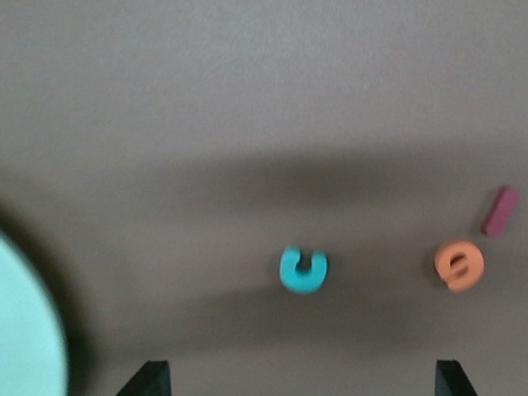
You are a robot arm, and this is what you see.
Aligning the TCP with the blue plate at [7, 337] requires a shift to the left.
